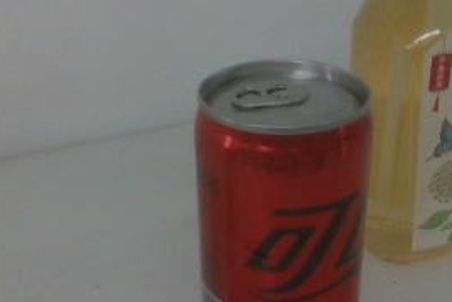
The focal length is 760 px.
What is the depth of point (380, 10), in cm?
35.8
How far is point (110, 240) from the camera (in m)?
0.437
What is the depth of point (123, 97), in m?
0.557
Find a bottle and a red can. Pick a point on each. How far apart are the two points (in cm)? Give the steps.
Bottle: at (429, 29), depth ≈ 34.4 cm
Red can: at (282, 120), depth ≈ 22.2 cm
Gap across the image ≈ 9.2 cm
Depth gap = 34.4 - 22.2 = 12.2 cm
Straight-line distance = sqrt(gap across the image^2 + depth gap^2) = sqrt(9.2^2 + 12.2^2) = 15.3 cm
